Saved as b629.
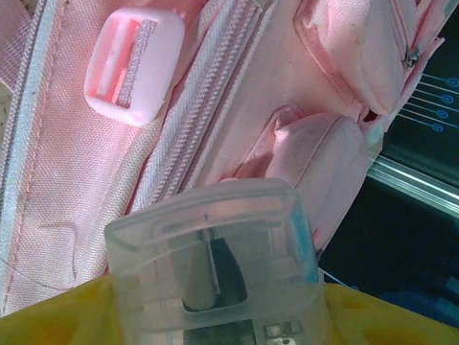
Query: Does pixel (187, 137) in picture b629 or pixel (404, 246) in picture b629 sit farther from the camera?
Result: Pixel (404, 246) in picture b629 lies farther out.
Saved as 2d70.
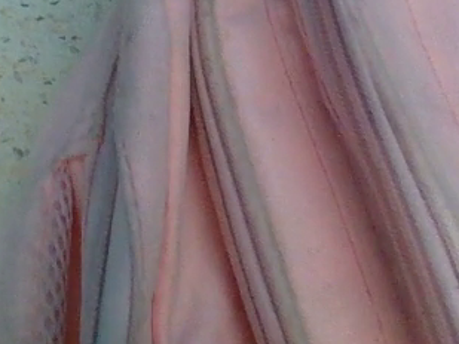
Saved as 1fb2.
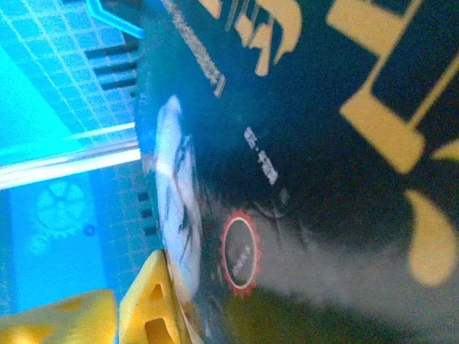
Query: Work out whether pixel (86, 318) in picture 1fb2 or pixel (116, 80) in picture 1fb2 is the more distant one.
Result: Pixel (116, 80) in picture 1fb2 lies farther out.
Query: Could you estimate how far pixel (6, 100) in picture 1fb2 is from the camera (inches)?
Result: Roughly 22.1 inches.
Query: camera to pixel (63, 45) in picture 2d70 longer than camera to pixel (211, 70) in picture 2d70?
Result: Yep
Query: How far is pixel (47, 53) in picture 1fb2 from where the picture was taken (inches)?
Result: Approximately 19.6 inches.
